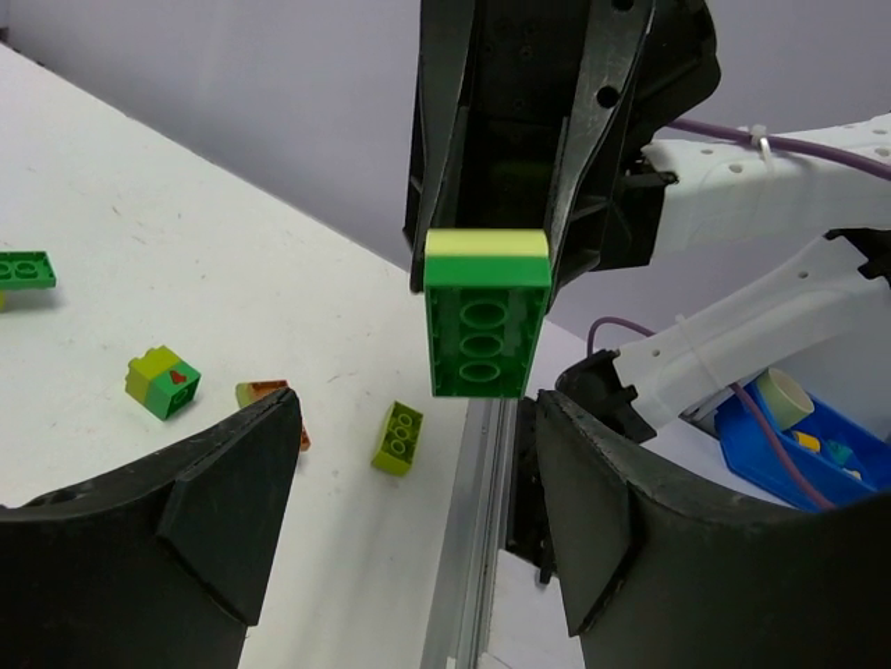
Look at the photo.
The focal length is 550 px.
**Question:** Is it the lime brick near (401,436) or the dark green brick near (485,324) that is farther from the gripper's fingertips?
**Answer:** The lime brick

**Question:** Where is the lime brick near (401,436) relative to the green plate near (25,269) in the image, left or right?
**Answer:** Right

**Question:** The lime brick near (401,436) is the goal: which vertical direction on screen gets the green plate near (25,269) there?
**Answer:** Down

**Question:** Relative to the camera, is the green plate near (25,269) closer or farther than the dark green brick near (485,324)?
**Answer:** Farther

